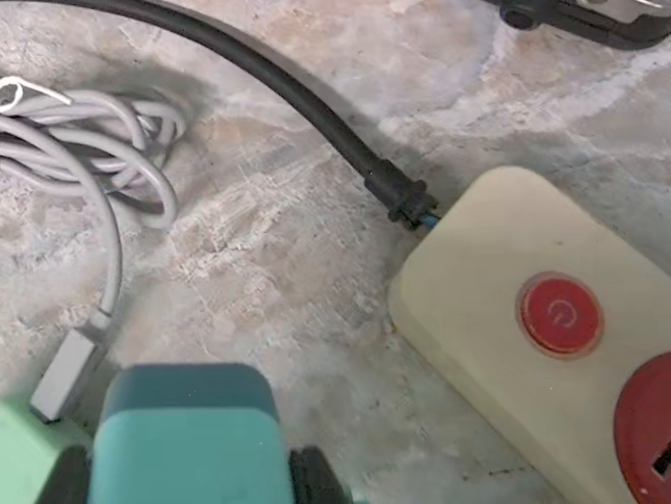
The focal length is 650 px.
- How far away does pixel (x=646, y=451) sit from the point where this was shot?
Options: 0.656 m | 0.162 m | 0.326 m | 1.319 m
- 0.162 m
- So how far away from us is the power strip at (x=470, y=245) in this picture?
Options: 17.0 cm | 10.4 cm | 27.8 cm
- 17.0 cm
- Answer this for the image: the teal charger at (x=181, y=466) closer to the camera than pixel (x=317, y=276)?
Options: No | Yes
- Yes
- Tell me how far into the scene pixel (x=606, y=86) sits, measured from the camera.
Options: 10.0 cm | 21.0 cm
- 21.0 cm
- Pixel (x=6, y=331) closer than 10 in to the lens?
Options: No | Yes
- Yes
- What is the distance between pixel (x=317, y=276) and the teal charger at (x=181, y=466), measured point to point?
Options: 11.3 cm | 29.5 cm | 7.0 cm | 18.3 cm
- 11.3 cm
